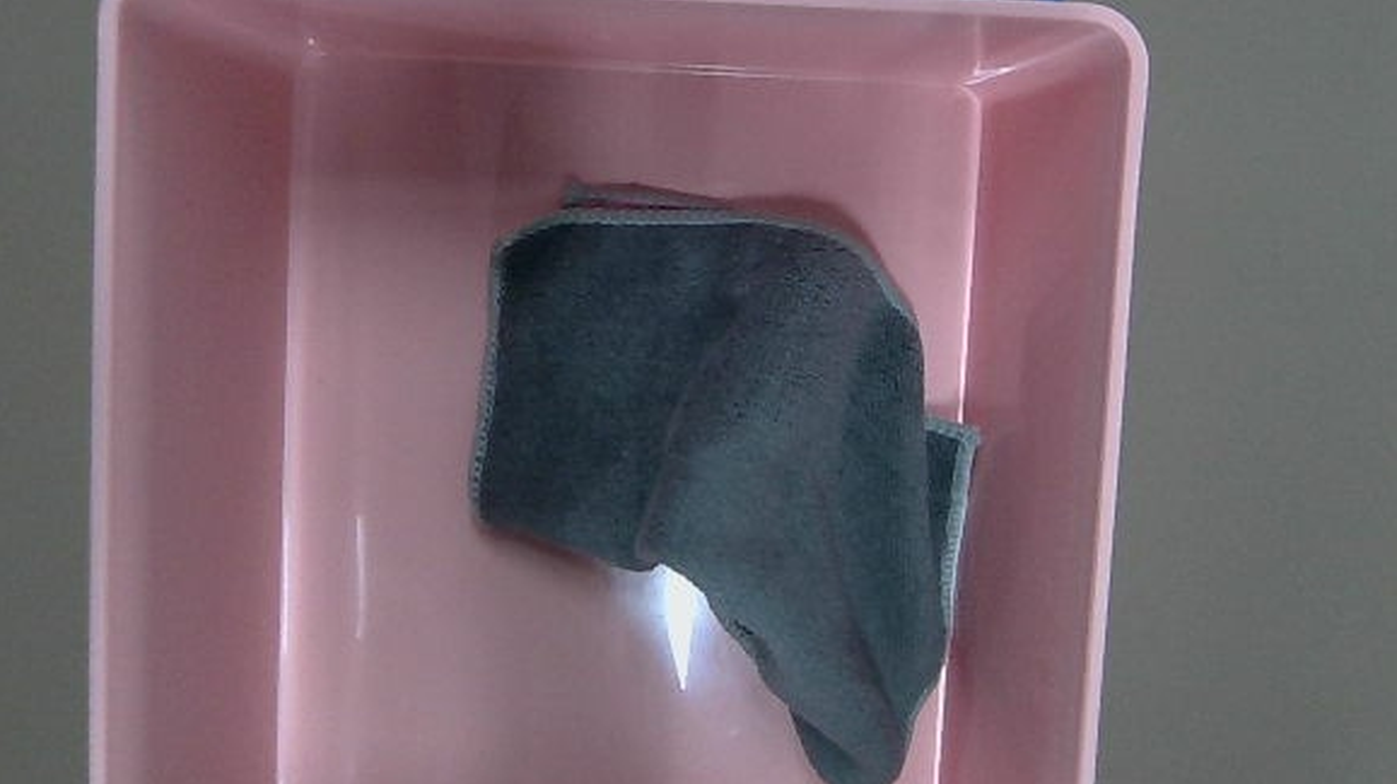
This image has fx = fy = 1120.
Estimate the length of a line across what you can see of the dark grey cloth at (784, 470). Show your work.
Real size ~ 19.0 cm
Endpoints: (497, 251), (949, 596)
Apparent size = sqrt((949 - 497)**2 + (596 - 251)**2) = 569 px
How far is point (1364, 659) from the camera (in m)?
0.380
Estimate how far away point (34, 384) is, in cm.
37.0
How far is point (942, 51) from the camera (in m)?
0.319
